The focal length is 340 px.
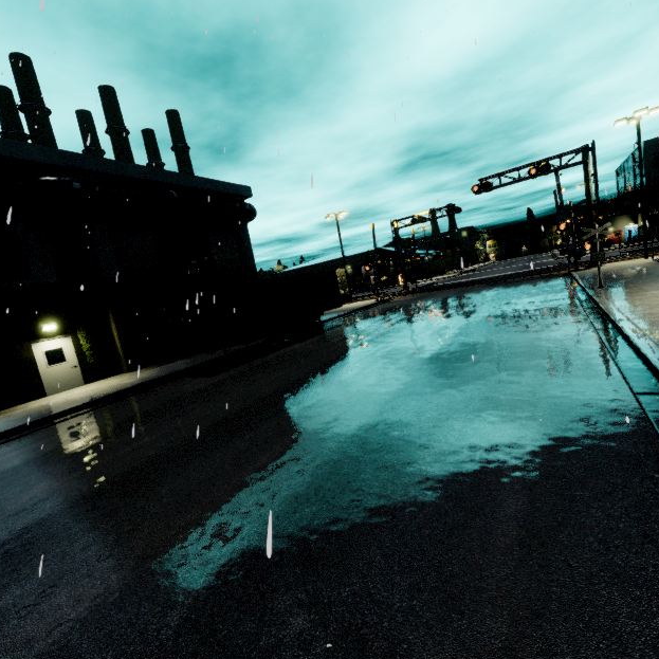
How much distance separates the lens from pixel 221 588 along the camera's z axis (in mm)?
3291

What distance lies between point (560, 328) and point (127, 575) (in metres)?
12.2

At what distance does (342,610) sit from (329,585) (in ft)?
0.94

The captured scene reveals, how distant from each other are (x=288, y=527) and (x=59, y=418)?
11208 mm

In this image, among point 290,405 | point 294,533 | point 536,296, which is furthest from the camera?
point 536,296

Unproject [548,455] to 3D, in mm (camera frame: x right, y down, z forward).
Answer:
(2866, 1653, 4432)

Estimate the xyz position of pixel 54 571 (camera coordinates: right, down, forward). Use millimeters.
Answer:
(-3278, 2892, 3975)

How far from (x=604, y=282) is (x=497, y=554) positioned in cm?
1883

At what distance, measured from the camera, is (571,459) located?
14.0ft

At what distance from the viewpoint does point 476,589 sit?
2.81 meters

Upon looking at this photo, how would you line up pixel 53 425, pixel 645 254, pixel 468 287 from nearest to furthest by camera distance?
pixel 53 425 < pixel 645 254 < pixel 468 287

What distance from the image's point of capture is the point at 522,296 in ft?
64.1

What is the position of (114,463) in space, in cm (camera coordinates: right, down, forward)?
(-436, 274, 681)

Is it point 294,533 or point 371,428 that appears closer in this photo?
point 294,533

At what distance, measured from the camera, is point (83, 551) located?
425 cm

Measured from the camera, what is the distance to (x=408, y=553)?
3.29 metres

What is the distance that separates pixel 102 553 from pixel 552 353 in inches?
381

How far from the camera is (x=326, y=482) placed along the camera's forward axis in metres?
4.75

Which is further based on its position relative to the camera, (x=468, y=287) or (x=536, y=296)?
(x=468, y=287)

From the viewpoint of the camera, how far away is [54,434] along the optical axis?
9.75 m

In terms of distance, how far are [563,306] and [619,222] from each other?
66858 mm

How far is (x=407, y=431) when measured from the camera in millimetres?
5841

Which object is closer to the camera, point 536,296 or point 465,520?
point 465,520
